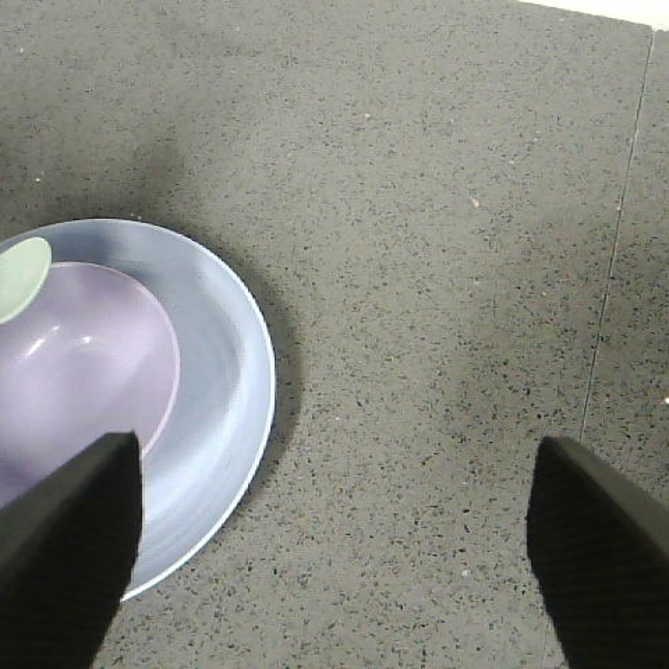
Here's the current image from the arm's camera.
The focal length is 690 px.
<question>How far laterally do the gripper fingers have to travel to be aligned with the bowl at 22,390?
Options: 18.4 centimetres right | 18.4 centimetres left</question>
<answer>18.4 centimetres left</answer>
<question>What's the along-axis gap between the gripper tips and the bowl at 22,390?
Options: 25.8 centimetres | 13.9 centimetres</question>
<answer>25.8 centimetres</answer>
